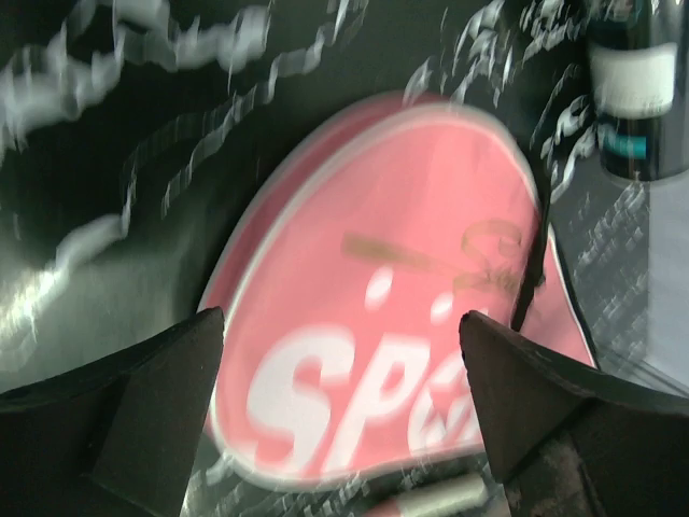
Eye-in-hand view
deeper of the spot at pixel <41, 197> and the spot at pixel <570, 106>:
the spot at pixel <570, 106>
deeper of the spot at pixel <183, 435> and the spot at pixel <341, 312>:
the spot at pixel <341, 312>
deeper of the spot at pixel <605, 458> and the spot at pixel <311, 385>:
the spot at pixel <311, 385>
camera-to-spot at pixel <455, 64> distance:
213 millimetres
